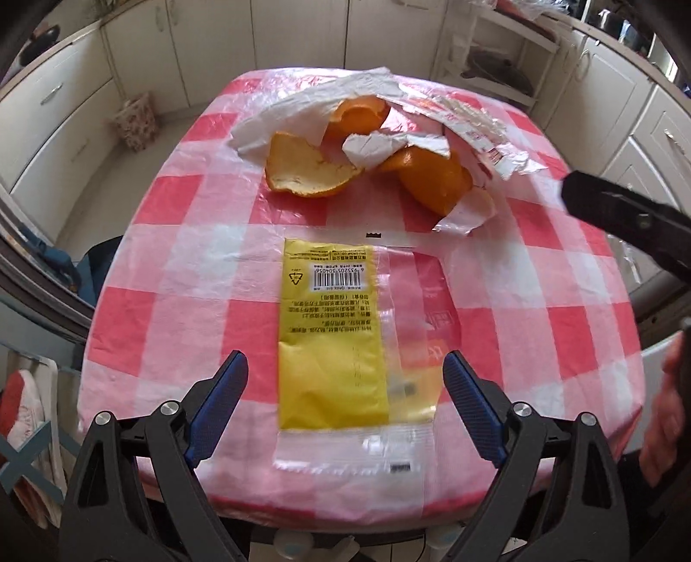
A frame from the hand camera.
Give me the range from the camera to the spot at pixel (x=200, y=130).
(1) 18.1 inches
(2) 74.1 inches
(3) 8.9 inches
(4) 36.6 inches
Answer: 3
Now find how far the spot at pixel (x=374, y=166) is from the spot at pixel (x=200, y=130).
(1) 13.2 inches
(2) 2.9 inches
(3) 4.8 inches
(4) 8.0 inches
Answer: 4
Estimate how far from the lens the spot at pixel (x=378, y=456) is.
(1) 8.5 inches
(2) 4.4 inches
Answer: 2
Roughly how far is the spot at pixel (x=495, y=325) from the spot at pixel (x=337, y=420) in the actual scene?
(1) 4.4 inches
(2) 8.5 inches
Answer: 1
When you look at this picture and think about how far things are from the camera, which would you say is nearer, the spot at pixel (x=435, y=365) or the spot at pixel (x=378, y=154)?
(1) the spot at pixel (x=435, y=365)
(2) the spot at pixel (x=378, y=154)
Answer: 1
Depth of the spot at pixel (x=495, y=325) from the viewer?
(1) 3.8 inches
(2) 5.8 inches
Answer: 2
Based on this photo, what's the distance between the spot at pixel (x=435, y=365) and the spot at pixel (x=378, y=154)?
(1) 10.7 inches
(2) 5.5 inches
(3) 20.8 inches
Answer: 2
